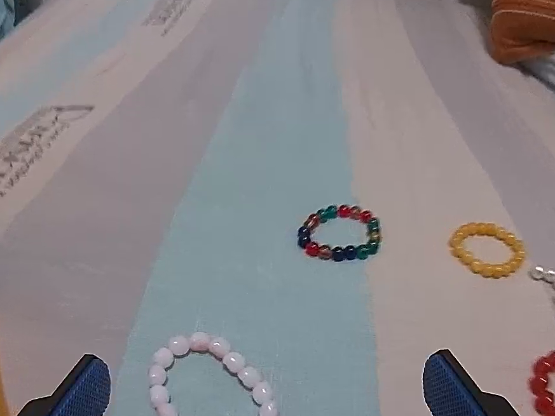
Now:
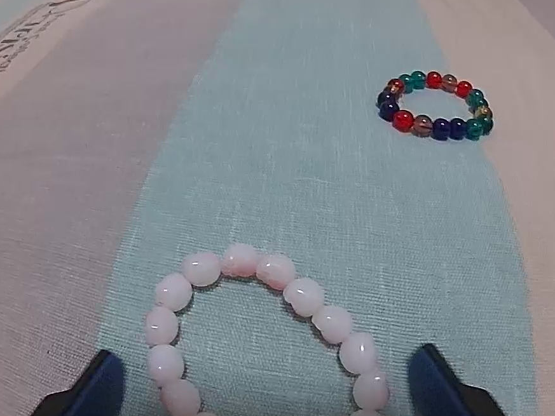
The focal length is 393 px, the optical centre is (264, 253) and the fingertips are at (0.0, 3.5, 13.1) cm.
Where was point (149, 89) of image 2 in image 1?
[143, 217]
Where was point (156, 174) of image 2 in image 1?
[151, 285]
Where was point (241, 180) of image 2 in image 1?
[203, 289]
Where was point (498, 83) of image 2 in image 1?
[395, 204]
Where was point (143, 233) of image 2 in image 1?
[145, 320]
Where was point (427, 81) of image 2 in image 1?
[338, 213]
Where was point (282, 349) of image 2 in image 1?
[221, 390]
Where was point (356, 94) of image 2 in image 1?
[283, 227]
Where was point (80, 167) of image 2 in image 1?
[100, 275]
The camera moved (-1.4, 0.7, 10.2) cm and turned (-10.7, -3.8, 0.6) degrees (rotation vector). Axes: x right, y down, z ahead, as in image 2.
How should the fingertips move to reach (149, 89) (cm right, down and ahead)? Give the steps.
Match in image 1: (143, 217)
Lens distortion: too large to triangulate
Depth ≈ 19.7 cm
Right of the camera ≈ -6.4 cm
Down from the camera ≈ -9.1 cm
From the fingertips = (right, down, depth) - fingertips = (-6.4, -9.1, 19.7) - (0.0, 3.5, 13.1) = (-6.4, -12.6, 6.6) cm
Between the fingers? no
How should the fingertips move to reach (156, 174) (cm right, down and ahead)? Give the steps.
Match in image 1: (151, 285)
Lens distortion: too large to triangulate
Depth ≈ 15.9 cm
Right of the camera ≈ -4.6 cm
Down from the camera ≈ -3.3 cm
From the fingertips = (right, down, depth) - fingertips = (-4.6, -3.3, 15.9) - (0.0, 3.5, 13.1) = (-4.6, -6.8, 2.8) cm
Between the fingers? no
